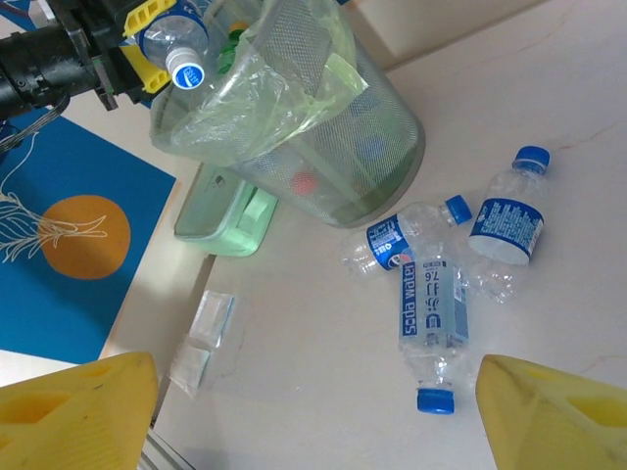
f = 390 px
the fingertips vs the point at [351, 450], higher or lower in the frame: higher
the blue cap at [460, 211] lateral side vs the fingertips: right
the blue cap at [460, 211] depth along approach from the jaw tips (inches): 12.4
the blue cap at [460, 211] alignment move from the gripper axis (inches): 6.2 to the right, 3.6 down
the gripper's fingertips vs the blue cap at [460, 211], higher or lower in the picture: lower
